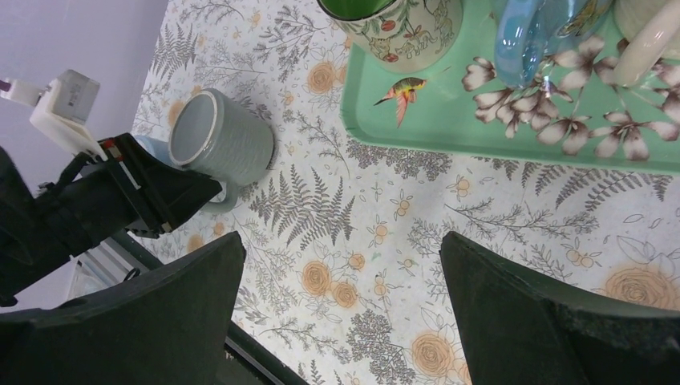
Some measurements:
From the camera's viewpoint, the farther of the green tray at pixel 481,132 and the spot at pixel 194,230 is the spot at pixel 194,230.
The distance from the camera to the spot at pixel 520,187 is 30.3 cm.
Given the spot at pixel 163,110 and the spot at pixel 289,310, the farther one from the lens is the spot at pixel 163,110.
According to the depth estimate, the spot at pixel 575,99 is 28.3 cm from the camera.
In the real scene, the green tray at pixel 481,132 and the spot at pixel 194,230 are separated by 41.3 cm, point to point.
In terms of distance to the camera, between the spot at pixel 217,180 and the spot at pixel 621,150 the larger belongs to the spot at pixel 217,180.
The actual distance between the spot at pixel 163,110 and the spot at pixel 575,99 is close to 57.5 cm.
